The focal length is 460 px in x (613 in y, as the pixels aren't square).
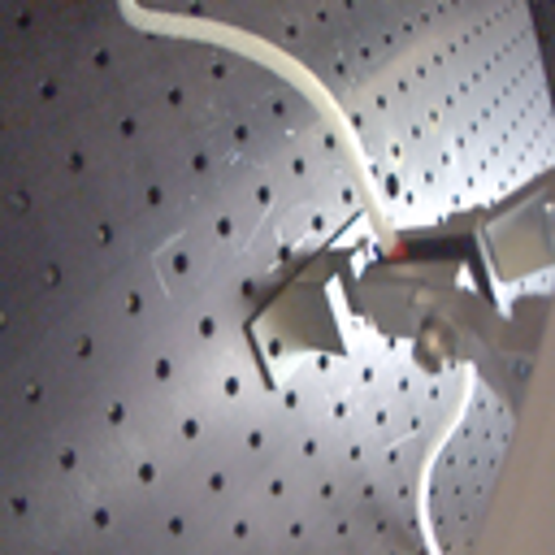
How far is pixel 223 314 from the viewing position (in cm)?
19.9

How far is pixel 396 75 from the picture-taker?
0.267 meters

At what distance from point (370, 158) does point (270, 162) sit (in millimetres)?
69

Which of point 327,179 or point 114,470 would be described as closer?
point 114,470

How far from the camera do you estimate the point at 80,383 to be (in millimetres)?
163

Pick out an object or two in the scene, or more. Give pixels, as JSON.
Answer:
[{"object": "cable", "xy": [327, 119]}]

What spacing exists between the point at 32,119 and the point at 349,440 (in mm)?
197

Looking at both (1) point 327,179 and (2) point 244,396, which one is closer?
(2) point 244,396

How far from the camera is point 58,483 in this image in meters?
0.157

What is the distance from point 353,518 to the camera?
0.249 meters

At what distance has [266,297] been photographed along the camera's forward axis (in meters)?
0.212

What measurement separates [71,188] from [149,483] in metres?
0.096

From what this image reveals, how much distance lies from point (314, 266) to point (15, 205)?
13.8cm

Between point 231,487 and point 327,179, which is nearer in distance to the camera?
point 231,487

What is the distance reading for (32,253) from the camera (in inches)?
5.97

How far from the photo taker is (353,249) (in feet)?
0.699

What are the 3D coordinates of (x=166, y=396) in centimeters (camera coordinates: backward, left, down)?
(-18.4, 4.8, 3.6)

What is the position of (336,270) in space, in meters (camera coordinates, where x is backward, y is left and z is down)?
(-0.219, -0.026, -0.004)
